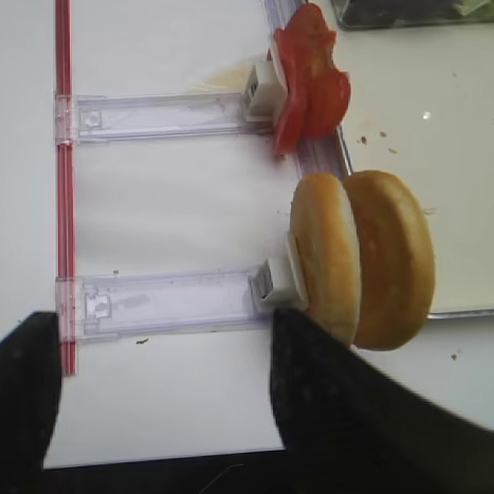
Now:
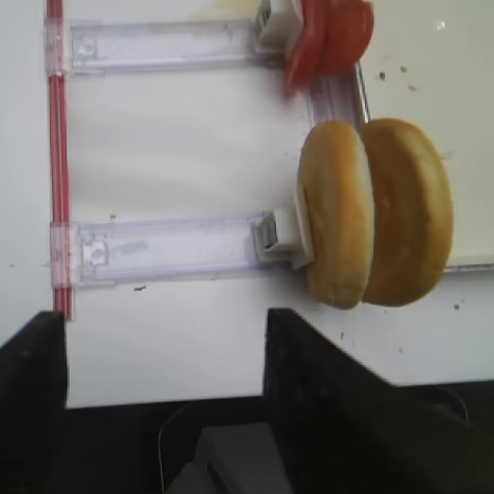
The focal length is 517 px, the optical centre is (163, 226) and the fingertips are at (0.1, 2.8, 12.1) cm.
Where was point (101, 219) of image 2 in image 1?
[104, 274]
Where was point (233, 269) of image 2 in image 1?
[232, 320]
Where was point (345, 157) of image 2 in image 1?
[328, 200]
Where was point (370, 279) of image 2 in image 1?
[361, 317]
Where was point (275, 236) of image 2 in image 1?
[270, 284]
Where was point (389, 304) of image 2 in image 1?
[384, 347]
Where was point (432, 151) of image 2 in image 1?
[410, 196]
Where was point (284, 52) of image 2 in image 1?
[272, 120]
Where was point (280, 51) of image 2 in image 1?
[269, 119]
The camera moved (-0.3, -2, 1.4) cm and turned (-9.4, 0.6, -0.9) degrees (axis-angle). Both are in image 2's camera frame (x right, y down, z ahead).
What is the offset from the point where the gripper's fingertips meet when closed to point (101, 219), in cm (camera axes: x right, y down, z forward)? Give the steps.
Match in image 1: (104, 274)
Lens distortion: small
Without the rotation = (104, 274) rotated by (9.4, -0.6, 0.9) degrees = (99, 188)
Shift in y = 188 − 219 = -31 px
Pixels from centre = 188 − 226 = -38 px
Depth = (focal length × move down − pixels from centre × move ahead) ÷ shift = (517 × (-2) − (-38) × 1.4) ÷ (-31) = (-1034 − (-53.2)) ÷ (-31) = -980.8 ÷ (-31) = 31.6 cm
Right of the camera = (x − centre x) × depth ÷ focal length = (101 − 163) × 31.6 ÷ 517 = -3.8 cm
Down from the camera = (y − centre y) × depth ÷ focal length = (219 − 226) × 31.6 ÷ 517 = -0.4 cm
From the fingertips = (right, down, depth) − fingertips = (-3.8, -0.4, 31.6) − (0.1, 2.8, 12.1) = (-3.9, -3.2, 19.5) cm
Is that point where the fingertips would close? no
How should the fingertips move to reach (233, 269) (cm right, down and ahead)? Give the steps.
Match in image 1: (232, 320)
Lens distortion: small
Without the rotation = (232, 320) rotated by (9.4, -0.6, 0.9) degrees = (225, 235)
Shift in y = 235 − 269 = -34 px
Pixels from centre = 235 − 226 = 9 px
Depth = (focal length × move down − pixels from centre × move ahead) ÷ shift = (517 × (-2) − 9 × 1.4) ÷ (-34) = (-1034 − 12.6) ÷ (-34) = -1046.6 ÷ (-34) = 30.8 cm
Right of the camera = (x − centre x) × depth ÷ focal length = (233 − 163) × 30.8 ÷ 517 = 4.2 cm
Down from the camera = (y − centre y) × depth ÷ focal length = (269 − 226) × 30.8 ÷ 517 = 2.6 cm
From the fingertips = (right, down, depth) − fingertips = (4.2, 2.6, 30.8) − (0.1, 2.8, 12.1) = (4.1, -0.2, 18.7) cm
Is that point where the fingertips would close? no
